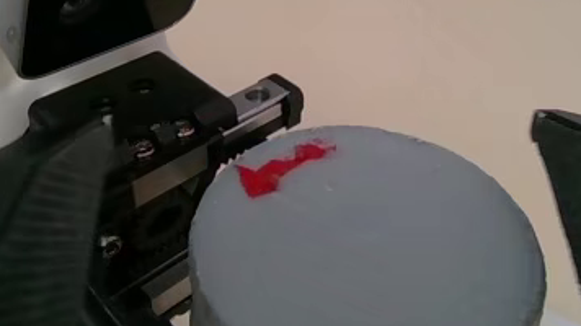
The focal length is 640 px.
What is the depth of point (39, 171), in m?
0.072
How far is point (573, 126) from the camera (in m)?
0.090
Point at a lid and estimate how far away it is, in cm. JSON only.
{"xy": [364, 258], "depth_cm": 8.0}
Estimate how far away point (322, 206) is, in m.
0.088
